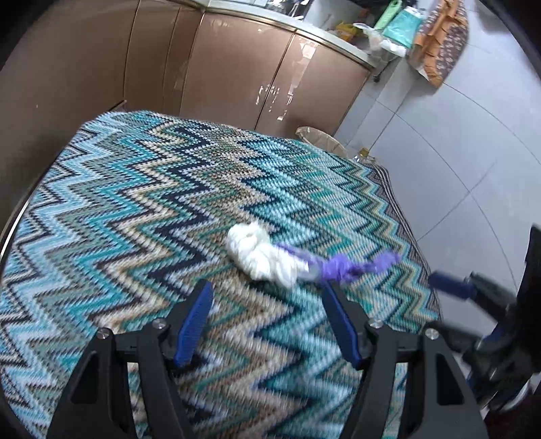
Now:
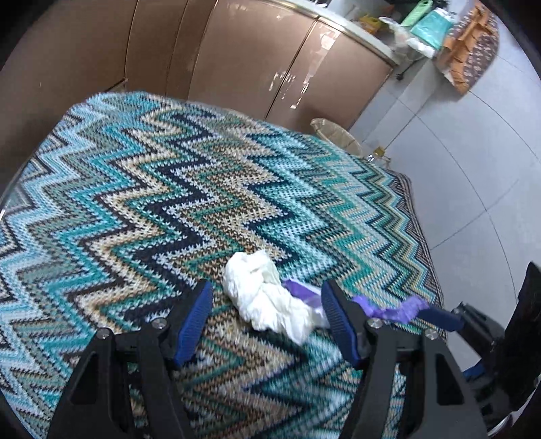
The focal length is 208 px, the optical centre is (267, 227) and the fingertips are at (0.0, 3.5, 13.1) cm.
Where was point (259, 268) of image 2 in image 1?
[254, 232]
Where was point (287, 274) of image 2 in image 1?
[278, 242]
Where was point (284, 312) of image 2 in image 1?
[275, 260]
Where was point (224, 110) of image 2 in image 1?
[216, 123]
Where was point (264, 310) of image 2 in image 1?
[259, 260]
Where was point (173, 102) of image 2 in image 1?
[174, 117]
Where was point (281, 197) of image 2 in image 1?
[269, 186]
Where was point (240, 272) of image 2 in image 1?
[239, 234]
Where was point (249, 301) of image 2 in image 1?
[247, 253]
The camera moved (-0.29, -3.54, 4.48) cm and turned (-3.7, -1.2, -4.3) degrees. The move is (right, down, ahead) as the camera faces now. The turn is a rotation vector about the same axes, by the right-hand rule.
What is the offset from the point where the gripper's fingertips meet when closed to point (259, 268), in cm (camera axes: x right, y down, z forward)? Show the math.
Match in image 1: (254, 232)
Lens distortion: small
With the camera's turn undone = (254, 232) rotated by (3.7, 1.2, 4.3) degrees = (259, 218)
Shift in y = 218 - 268 = -50 px
Pixels from centre = 218 - 227 = -9 px
Depth = (focal length * move down - pixels from centre * move ahead) / shift = (208 * (-3.54) - (-9) * 4.48) / (-50) = (-736.32 - (-40.32)) / (-50) = -696 / (-50) = 13.9 cm
Right of the camera = (x - centre x) * depth / focal length = (259 - 267) * 13.9 / 208 = -0.5 cm
Down from the camera = (y - centre y) * depth / focal length = (268 - 227) * 13.9 / 208 = 2.7 cm
From the fingertips = (right, down, depth) - fingertips = (-0.5, 2.7, 13.9) - (0.0, 3.5, 13.1) = (-0.5, -0.8, 0.8) cm
If I closed now, would that point be between the fingertips? maybe
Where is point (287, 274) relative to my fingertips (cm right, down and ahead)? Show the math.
Match in image 1: (278, 242)
Lens distortion: small
With the camera's turn undone = (278, 242) rotated by (3.7, 1.2, 4.3) degrees = (282, 230)
Shift in y = 230 - 274 = -44 px
Pixels from centre = 230 - 227 = 3 px
Depth = (focal length * move down - pixels from centre * move ahead) / shift = (208 * (-3.54) - 3 * 4.48) / (-44) = (-736.32 - 13.44) / (-44) = -749.76 / (-44) = 17.0 cm
Right of the camera ~ 1.7 cm
Down from the camera ~ 4.0 cm
From the fingertips = (right, down, depth) - fingertips = (1.7, 4.0, 17.0) - (0.0, 3.5, 13.1) = (1.7, 0.5, 3.9) cm
If I closed now, would that point be between the fingertips? no
